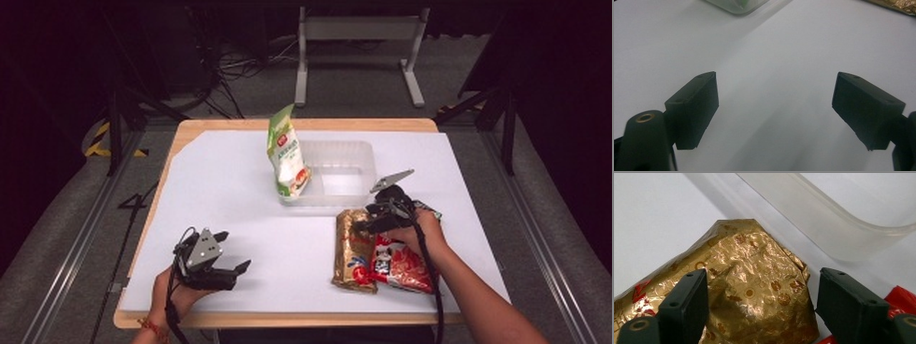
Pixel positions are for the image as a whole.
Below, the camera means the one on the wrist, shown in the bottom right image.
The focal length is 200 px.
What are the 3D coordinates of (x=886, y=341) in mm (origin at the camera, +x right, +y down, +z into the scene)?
(37, 26, 64)

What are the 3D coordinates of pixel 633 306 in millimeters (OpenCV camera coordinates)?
(-68, 25, 97)

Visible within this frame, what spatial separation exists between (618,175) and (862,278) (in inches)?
8.60

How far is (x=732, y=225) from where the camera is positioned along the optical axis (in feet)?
0.383

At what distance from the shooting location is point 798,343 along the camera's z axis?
0.099m

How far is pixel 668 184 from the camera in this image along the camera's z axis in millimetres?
168

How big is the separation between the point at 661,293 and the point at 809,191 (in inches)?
4.87

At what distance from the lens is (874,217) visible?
5.76 inches

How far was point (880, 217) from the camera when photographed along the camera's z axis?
0.479 feet

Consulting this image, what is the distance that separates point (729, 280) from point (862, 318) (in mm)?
62

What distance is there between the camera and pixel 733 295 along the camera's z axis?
0.101 metres

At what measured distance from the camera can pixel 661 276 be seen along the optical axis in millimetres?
104

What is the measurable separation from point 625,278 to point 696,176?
100 mm

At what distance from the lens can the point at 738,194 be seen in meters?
0.160

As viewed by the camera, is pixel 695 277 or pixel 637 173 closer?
pixel 695 277

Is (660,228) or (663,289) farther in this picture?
(660,228)

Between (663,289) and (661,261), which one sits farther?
(661,261)

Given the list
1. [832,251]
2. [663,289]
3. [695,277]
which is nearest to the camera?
[695,277]

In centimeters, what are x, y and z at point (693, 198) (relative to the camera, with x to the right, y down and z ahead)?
(-5.8, -4.8, 16.1)

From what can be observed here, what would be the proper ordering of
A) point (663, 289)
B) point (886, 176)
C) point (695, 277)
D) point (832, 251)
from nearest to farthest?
point (695, 277), point (663, 289), point (832, 251), point (886, 176)

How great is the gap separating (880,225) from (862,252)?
1.01 inches

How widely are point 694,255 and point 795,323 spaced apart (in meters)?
0.063

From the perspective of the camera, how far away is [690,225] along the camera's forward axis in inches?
5.98
